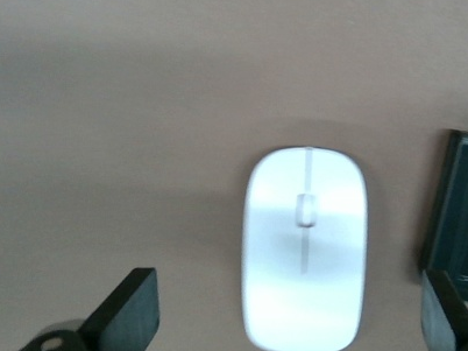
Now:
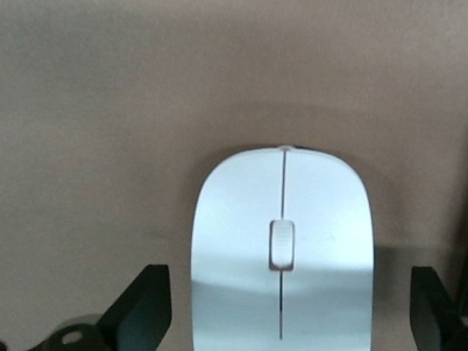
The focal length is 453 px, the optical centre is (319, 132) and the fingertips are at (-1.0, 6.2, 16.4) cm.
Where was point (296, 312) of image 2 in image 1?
[313, 256]
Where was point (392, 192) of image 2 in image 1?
[379, 180]
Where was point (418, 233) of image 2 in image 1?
[395, 208]
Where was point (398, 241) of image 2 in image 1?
[382, 213]
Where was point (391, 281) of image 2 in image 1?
[377, 240]
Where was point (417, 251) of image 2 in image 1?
[394, 220]
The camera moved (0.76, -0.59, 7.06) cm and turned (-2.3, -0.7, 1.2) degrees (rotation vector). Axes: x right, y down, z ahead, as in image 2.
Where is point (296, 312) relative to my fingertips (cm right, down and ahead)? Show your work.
Match in image 1: (313, 256)
Lens distortion: small
With the camera's turn undone = (313, 256) rotated by (2.3, 0.7, -1.2) degrees = (321, 237)
Parallax in y = 237 - 312 = -75 px
Pixels from centre = 237 - 132 = 105 px
Depth = (focal length * move down - pixels from centre * move ahead) / parallax = (453 * (-0.59) - 105 * 7.06) / (-75) = (-267.27 - 741.3) / (-75) = -1008.57 / (-75) = 13.4 cm
Right of the camera = (x - centre x) * depth / focal length = (296 - 319) * 13.4 / 453 = -0.7 cm
Down from the camera = (y - centre y) * depth / focal length = (312 - 132) * 13.4 / 453 = 5.3 cm
Offset = (right, down, depth) - fingertips = (-0.7, 5.3, 13.4) - (-1.0, 6.2, 16.4) = (0.3, -0.9, -3.0) cm
Between the fingers? maybe
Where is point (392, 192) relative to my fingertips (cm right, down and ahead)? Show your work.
Match in image 1: (379, 180)
Lens distortion: small
With the camera's turn undone = (379, 180) rotated by (2.3, 0.7, -1.2) degrees = (385, 160)
Parallax in y = 160 - 192 = -32 px
Pixels from centre = 160 - 132 = 28 px
Depth = (focal length * move down - pixels from centre * move ahead) / parallax = (453 * (-0.59) - 28 * 7.06) / (-32) = (-267.27 - 197.68) / (-32) = -464.95 / (-32) = 14.5 cm
Right of the camera = (x - centre x) * depth / focal length = (392 - 319) * 14.5 / 453 = 2.3 cm
Down from the camera = (y - centre y) * depth / focal length = (192 - 132) * 14.5 / 453 = 1.9 cm
Offset = (right, down, depth) - fingertips = (2.3, 1.9, 14.5) - (-1.0, 6.2, 16.4) = (3.3, -4.3, -1.9) cm
Between the fingers? no
